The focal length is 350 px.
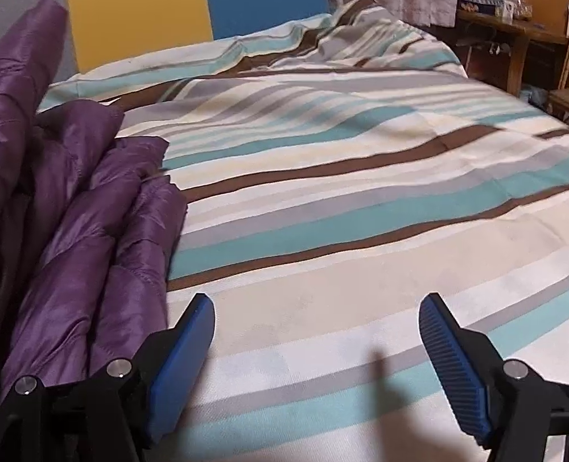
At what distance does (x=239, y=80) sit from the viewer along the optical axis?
0.349 meters

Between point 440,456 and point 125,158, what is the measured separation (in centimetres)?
25.2

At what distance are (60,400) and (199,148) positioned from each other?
268 millimetres

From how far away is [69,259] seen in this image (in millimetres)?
154

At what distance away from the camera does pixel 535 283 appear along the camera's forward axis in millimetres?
166

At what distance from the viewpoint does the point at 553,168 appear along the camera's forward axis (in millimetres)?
238

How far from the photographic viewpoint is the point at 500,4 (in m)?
1.064

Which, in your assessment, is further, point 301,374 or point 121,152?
point 121,152

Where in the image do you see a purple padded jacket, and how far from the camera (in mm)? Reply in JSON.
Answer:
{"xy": [48, 229], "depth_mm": 158}

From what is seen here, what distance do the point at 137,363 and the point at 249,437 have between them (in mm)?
70

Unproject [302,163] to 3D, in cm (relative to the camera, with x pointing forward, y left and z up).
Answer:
(27.4, -1.4, 5.3)

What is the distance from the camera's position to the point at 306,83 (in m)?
0.381

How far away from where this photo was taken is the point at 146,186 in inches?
8.58

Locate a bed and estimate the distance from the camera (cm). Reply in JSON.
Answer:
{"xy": [372, 195], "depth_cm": 23.7}

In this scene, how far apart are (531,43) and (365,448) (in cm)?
157.8

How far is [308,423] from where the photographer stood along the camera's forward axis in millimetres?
130

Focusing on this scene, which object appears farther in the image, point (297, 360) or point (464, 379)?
point (297, 360)

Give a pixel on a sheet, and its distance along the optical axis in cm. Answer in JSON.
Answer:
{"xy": [429, 184], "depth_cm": 24.2}

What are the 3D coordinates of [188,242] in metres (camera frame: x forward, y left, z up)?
(0.219, 0.061, -0.008)

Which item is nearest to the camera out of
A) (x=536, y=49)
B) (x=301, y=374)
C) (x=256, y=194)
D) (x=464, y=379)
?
(x=464, y=379)
